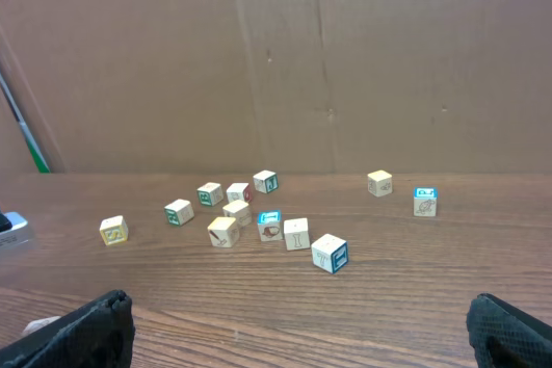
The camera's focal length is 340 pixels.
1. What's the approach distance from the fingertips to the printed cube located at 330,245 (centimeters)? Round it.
25 centimeters.
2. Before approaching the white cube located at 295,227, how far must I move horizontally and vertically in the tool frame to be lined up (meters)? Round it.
0.02 meters left, 0.16 meters down.
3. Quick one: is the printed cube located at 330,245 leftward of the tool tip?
No.
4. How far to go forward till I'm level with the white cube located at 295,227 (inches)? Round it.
12 inches.
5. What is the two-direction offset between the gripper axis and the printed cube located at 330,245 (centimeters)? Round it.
2 centimeters right, 15 centimeters down.
